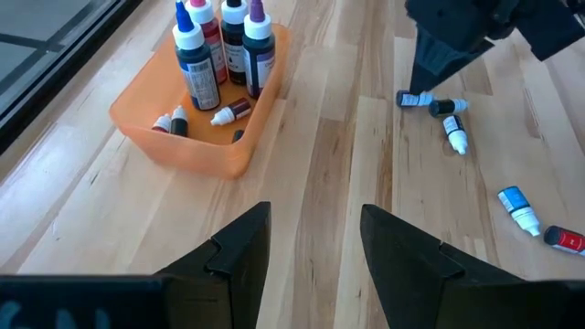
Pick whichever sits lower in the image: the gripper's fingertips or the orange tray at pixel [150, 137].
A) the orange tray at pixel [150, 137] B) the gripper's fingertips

B)

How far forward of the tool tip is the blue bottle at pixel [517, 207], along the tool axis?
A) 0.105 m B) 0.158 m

B)

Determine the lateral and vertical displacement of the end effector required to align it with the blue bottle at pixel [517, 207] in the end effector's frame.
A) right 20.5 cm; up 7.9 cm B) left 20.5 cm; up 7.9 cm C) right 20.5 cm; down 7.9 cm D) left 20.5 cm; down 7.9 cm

C)

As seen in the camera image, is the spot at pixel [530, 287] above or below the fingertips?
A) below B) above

A)

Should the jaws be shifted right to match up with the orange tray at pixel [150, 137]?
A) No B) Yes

A)

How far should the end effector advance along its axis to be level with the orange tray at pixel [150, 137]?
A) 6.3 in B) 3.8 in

A)

